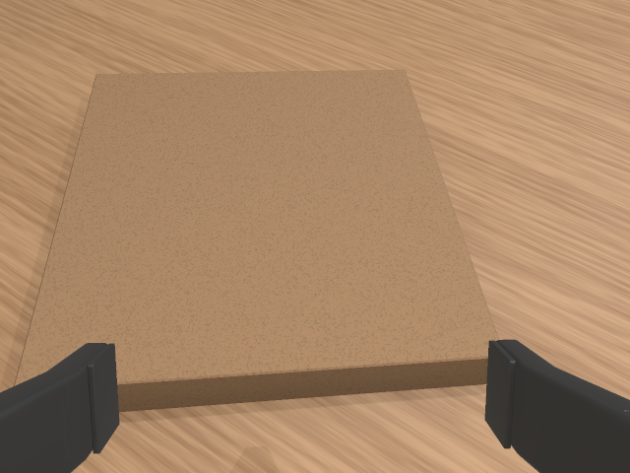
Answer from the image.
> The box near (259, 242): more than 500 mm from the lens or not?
no
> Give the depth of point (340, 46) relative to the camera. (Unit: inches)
18.3 in
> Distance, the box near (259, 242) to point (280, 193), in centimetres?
3.8 cm
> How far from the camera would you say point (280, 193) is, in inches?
12.1 in
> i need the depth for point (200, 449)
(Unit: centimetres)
24.8 cm
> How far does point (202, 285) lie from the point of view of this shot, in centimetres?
26.7 cm
